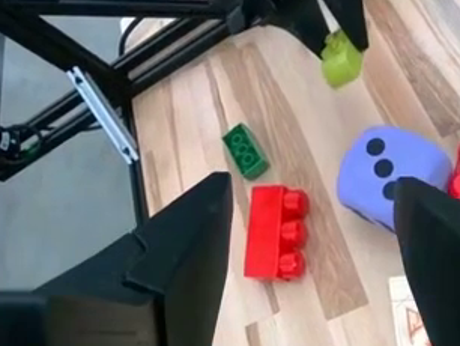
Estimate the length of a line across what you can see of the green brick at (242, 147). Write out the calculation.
Physical size ~ 6.6 cm
Edge pixels: (232, 129), (259, 175)
Size in pixels = sqrt((259 - 232)**2 + (175 - 129)**2) = 53 px
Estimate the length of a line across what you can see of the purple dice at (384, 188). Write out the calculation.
Physical size ~ 8.5 cm
Edge pixels: (366, 219), (417, 134)
Size in pixels = sqrt((417 - 366)**2 + (219 - 134)**2) = 99 px
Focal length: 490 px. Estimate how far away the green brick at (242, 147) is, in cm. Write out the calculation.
Depth = focal length * physical size / size in pixels = 490 * 6.6 / 53 = 61.0 cm
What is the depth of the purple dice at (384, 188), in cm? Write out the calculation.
Depth = focal length * physical size / size in pixels = 490 * 8.5 / 99 = 42.1 cm
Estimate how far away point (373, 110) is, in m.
0.538
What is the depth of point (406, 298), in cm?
42.3
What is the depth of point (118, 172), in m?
1.936
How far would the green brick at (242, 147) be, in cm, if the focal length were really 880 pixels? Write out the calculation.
Depth = focal length * physical size / size in pixels = 880 * 6.6 / 53 = 109.6 cm
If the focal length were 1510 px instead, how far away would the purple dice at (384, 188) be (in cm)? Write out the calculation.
Depth = focal length * physical size / size in pixels = 1510 * 8.5 / 99 = 129.6 cm
